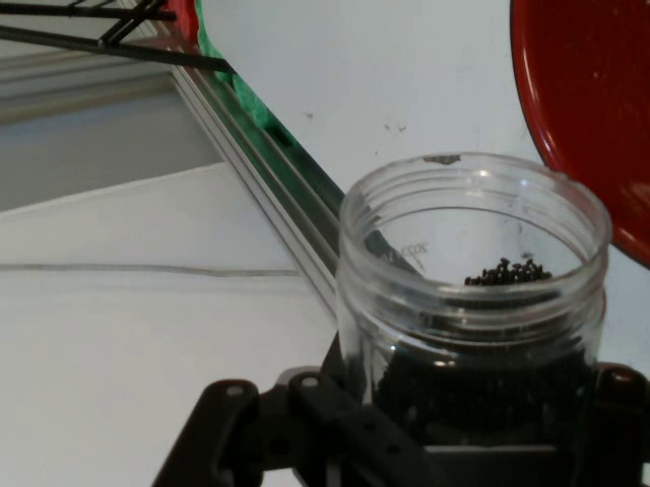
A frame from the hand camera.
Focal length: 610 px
Need to know the nearer one: the point at (550, 373) or the point at (386, 126).
Answer:
The point at (550, 373)
Distance from camera to the point at (415, 108) minus distance to the point at (543, 35): what is it? Use centimeters.
Answer:
Approx. 17.7 centimetres
I need to know which of the point at (602, 137) and the point at (168, 430) is farther from the camera.
Answer:
The point at (168, 430)
How far off is the point at (136, 352) from whoever took this picture? Use centimeters.
Answer:
Approx. 65.3 centimetres
Estimate how far the point at (386, 126) lies from the point at (602, 137) in the physical scene. Use centimeters.
Answer:
Approx. 22.4 centimetres
